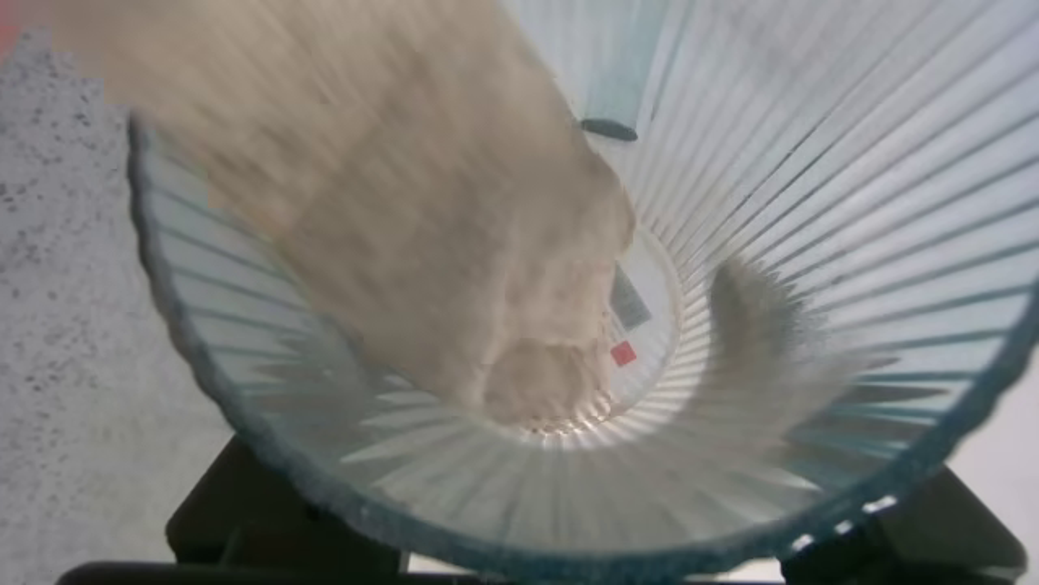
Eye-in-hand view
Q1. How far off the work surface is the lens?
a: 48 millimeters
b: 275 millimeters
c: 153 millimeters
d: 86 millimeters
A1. c: 153 millimeters

